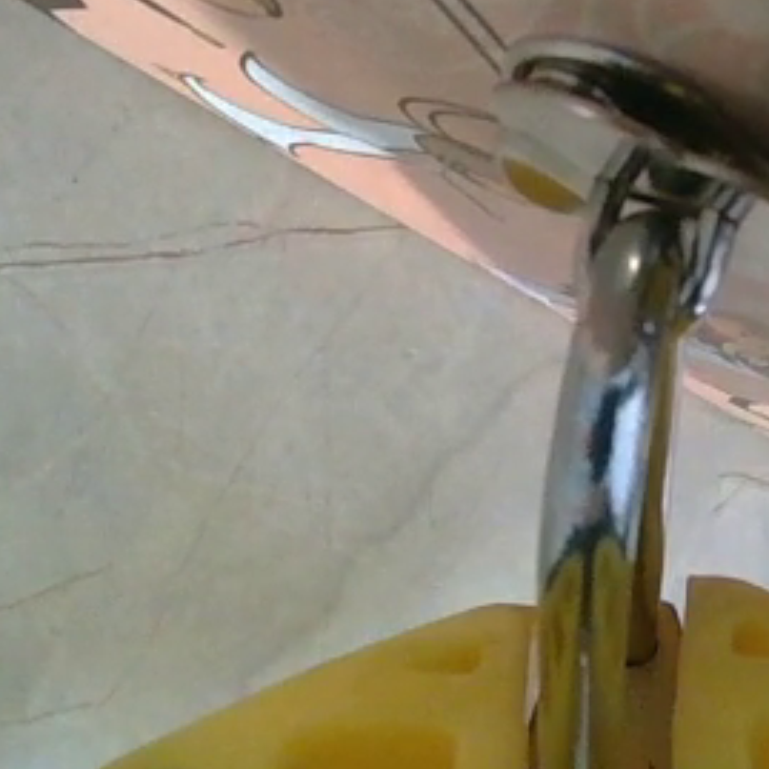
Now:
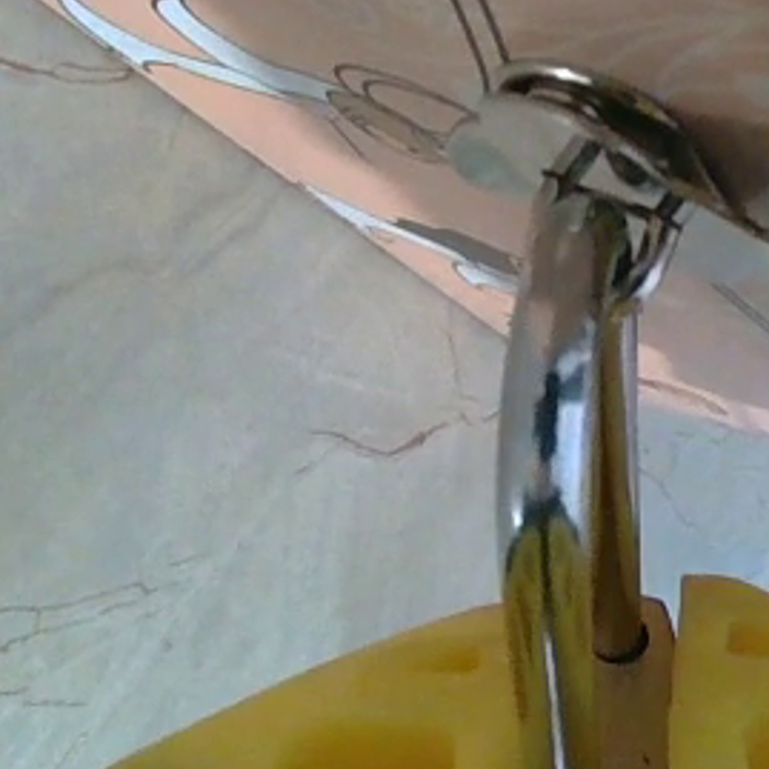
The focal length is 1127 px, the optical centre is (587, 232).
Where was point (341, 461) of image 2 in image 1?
[748, 497]
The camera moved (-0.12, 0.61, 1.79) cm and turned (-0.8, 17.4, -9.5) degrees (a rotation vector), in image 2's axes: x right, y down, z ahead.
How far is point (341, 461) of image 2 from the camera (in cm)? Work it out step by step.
In image 1: (748, 497)
Lens distortion: small
Corrected for the turn = (748, 497) rotated by (0.8, -17.4, 9.5) degrees = (359, 477)
Shift in x = 359 - 341 = 18 px
Pixels from centre = 359 - 587 = -228 px
Depth = (focal length · move right - pixels from centre · move ahead) / shift = (1127 · (-0.12) - (-228) · 1.79) / 18 = (-135.24 - (-408.12)) / 18 = 272.88 / 18 = 15.2 cm
